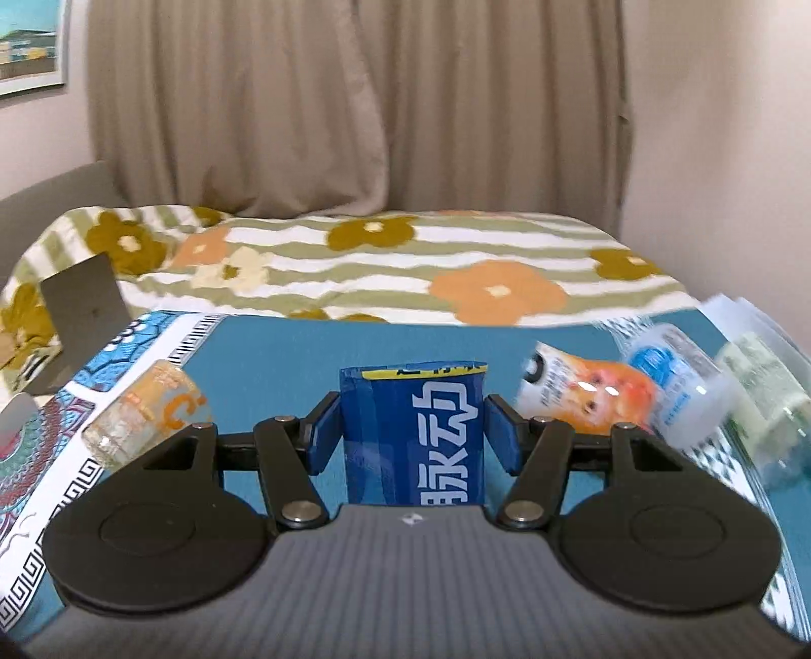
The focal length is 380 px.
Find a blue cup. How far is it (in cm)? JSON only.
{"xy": [412, 419], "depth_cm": 11.9}
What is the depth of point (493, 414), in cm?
12.0
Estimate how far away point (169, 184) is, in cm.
131.9
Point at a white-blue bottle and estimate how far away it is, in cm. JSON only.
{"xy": [697, 397], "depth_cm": 17.5}
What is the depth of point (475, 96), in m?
1.196
